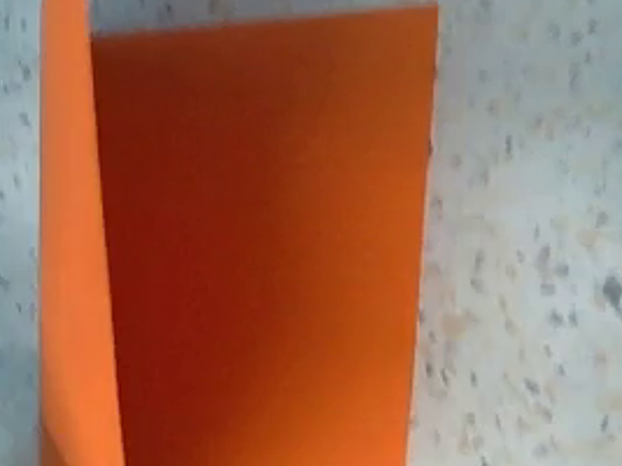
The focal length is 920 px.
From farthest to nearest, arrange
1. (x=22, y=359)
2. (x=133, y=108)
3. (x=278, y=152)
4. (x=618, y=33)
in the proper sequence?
(x=22, y=359) > (x=133, y=108) > (x=278, y=152) > (x=618, y=33)

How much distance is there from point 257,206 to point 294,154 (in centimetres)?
1.3

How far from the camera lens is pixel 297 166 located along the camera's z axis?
0.600 feet

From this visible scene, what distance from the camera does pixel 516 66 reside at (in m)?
0.160

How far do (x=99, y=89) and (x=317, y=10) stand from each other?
60 mm

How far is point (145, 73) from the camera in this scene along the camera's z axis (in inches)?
8.03

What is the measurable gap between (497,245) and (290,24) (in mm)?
60

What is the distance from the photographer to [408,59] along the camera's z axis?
0.559 feet

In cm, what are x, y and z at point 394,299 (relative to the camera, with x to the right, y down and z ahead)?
(1.5, 1.2, 17.2)

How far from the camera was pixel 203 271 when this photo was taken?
19.5cm

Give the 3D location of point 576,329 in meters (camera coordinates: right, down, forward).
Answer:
(0.042, 0.016, 0.154)

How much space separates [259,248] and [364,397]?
37mm

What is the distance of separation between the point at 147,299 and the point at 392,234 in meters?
0.062

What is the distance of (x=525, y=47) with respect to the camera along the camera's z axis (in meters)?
0.159

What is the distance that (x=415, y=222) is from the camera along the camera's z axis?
0.170m

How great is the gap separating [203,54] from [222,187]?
0.029 metres

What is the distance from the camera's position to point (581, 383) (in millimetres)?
154

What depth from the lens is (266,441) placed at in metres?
0.186

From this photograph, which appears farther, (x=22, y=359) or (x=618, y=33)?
(x=22, y=359)

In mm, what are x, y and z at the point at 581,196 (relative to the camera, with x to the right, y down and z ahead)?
(42, -6, 154)

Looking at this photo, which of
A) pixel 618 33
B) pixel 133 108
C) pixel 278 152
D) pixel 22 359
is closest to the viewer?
pixel 618 33

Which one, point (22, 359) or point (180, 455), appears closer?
point (180, 455)
